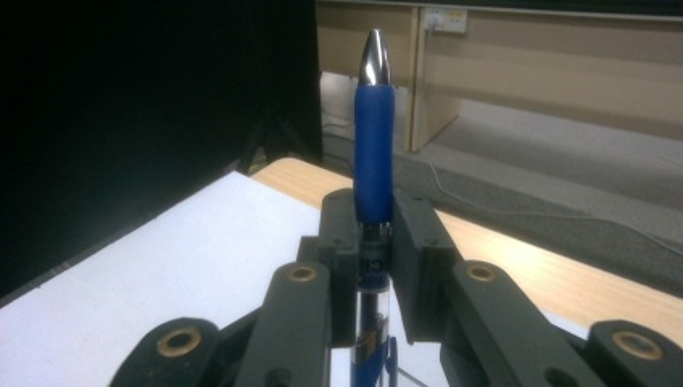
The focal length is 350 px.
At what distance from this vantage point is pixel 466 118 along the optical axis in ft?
7.096

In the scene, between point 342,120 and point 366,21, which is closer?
point 366,21

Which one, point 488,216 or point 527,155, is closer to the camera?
point 488,216

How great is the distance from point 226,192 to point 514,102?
1.394 metres

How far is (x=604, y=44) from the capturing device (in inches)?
47.31

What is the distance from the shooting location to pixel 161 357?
0.051 meters

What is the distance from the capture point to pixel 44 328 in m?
0.306

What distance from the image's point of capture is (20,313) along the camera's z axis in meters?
0.319

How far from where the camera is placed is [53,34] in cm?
64.7

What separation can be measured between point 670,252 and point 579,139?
0.852 metres

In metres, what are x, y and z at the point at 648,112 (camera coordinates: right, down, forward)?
(1.103, -0.293, 1.248)

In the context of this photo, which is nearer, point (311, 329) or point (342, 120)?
point (311, 329)

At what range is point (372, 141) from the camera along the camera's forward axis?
82 millimetres

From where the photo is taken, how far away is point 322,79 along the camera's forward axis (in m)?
2.866

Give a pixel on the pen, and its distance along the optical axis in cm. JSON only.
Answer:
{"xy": [372, 152], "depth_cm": 8.3}

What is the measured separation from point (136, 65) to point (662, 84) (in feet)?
5.265

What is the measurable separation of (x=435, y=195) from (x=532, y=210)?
397mm

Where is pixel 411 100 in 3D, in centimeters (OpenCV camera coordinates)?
(33.7, -44.4, 167.4)
